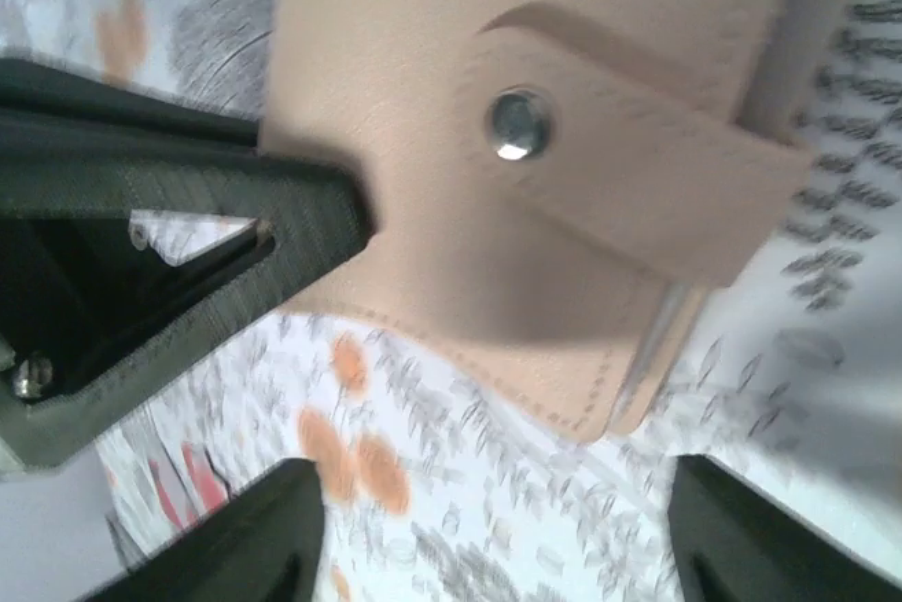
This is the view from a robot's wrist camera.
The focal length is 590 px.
Q: Which lies nearer to the arm's fingertips, the small metal snap at (519, 114) or the tan cover at (526, 264)? Answer in a sentence.
A: Of the small metal snap at (519, 114) and the tan cover at (526, 264), the one the claw is nearest to is the tan cover.
